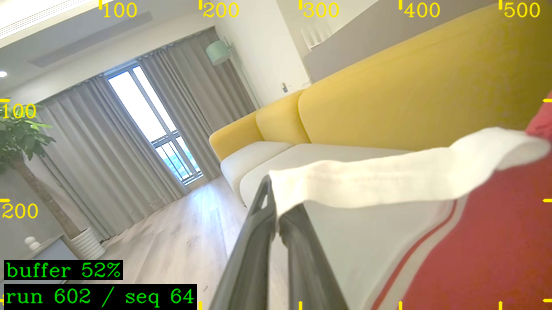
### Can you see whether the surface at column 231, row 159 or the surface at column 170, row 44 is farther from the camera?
The surface at column 170, row 44

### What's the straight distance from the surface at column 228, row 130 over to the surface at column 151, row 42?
Around 1.75 m

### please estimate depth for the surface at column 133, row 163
Around 3.01 m

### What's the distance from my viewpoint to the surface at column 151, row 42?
Around 2.83 m

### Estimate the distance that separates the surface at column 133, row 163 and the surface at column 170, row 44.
Around 1.80 m

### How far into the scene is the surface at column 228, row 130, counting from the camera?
Around 2.52 m

